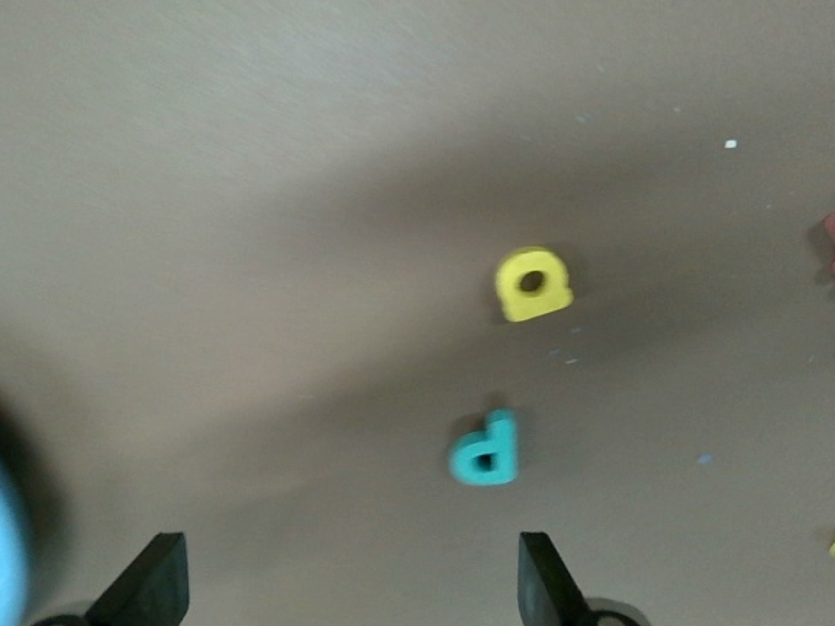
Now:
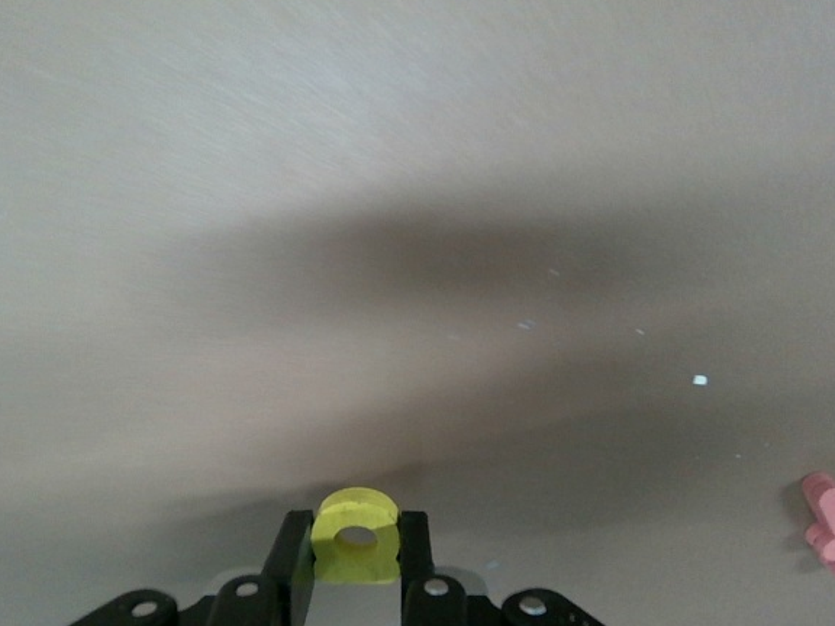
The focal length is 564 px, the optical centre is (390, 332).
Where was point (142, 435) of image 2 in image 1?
[287, 262]
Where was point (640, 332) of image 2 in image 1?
[676, 110]
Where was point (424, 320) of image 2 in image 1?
[499, 128]
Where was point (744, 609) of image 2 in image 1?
[786, 341]
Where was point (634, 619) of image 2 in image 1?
[696, 363]
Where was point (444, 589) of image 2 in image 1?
on the gripper
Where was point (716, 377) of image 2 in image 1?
[743, 136]
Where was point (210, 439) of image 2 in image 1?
[341, 257]
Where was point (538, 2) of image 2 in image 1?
out of view
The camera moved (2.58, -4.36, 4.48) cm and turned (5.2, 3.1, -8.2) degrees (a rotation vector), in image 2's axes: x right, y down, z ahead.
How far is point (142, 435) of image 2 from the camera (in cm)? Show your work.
In image 1: (287, 262)
Lens distortion: small
Corrected for the turn = (287, 262) rotated by (-5.2, -3.1, 8.2) degrees = (264, 297)
Shift in y = 297 - 435 = -138 px
Pixels from centre = 297 - 332 = -35 px
Depth = (focal length × move down - pixels from centre × move ahead) / shift = (564 × (-4.36) - (-35) × 4.48) / (-138) = (-2459.04 - (-156.8)) / (-138) = -2302.24 / (-138) = 16.7 cm
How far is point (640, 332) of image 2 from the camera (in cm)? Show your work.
In image 1: (676, 110)
Lens distortion: small
Corrected for the turn = (676, 110) rotated by (-5.2, -3.1, 8.2) degrees = (655, 210)
Shift in y = 210 - 332 = -122 px
Pixels from centre = 210 - 332 = -122 px
Depth = (focal length × move down - pixels from centre × move ahead) / shift = (564 × (-4.36) - (-122) × 4.48) / (-122) = (-2459.04 - (-546.56)) / (-122) = -1912.48 / (-122) = 15.7 cm
